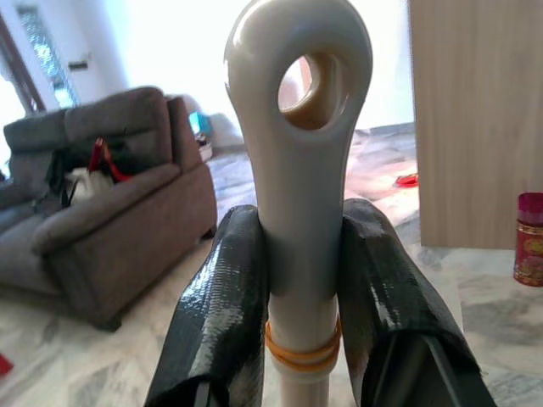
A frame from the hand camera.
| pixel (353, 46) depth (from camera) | 2.5 in. |
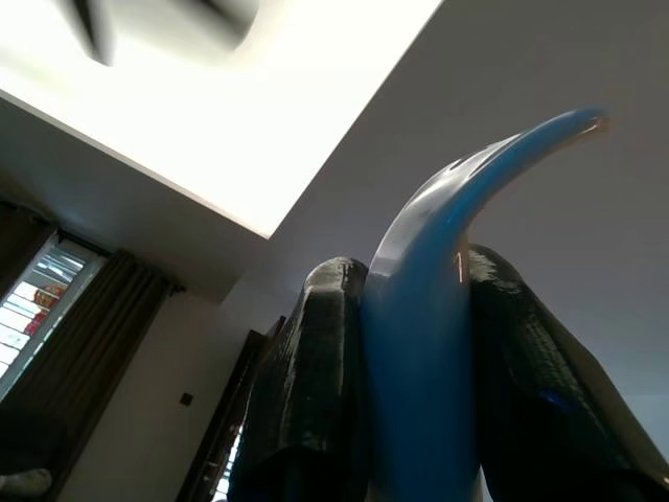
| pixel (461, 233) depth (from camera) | 2.7 in. |
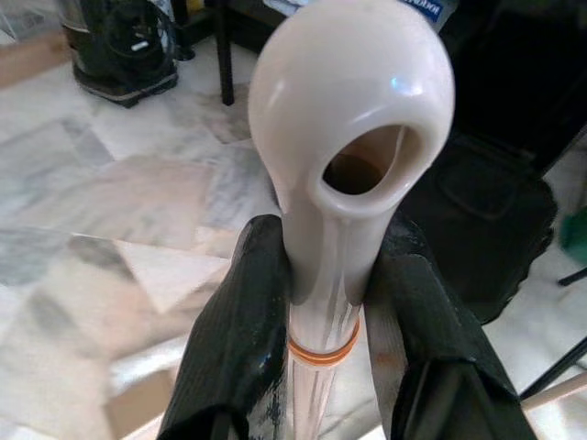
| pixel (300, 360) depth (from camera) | 4.6 in. |
